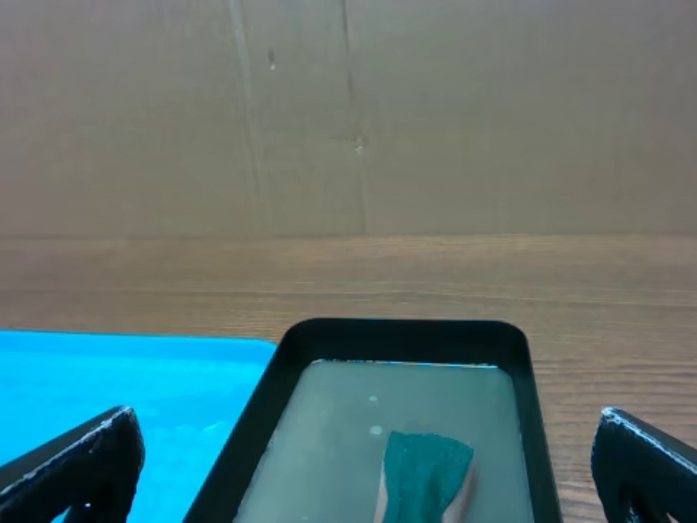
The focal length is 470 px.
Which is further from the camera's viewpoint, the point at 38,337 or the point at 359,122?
the point at 359,122

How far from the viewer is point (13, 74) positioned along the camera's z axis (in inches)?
26.54

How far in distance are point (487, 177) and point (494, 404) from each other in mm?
324

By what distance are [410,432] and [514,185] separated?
36.4 cm

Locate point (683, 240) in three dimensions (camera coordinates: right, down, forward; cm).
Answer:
(39.3, -2.5, 53.4)

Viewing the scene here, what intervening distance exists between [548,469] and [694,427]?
0.438ft

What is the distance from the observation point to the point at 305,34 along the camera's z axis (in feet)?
1.827

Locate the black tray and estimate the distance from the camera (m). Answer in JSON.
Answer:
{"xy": [398, 337], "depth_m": 0.385}

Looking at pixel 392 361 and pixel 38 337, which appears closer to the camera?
pixel 392 361

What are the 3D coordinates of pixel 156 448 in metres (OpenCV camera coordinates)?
(-0.138, 0.134, 0.341)

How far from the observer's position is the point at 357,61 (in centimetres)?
55.6

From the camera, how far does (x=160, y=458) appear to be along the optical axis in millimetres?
332

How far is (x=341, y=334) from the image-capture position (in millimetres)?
396

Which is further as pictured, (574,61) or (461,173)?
(461,173)

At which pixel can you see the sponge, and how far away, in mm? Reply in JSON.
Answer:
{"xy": [423, 468], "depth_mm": 288}

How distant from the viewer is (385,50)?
544 millimetres

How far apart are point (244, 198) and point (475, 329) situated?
16.26 inches

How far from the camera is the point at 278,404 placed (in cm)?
35.2

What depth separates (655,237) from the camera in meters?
0.550
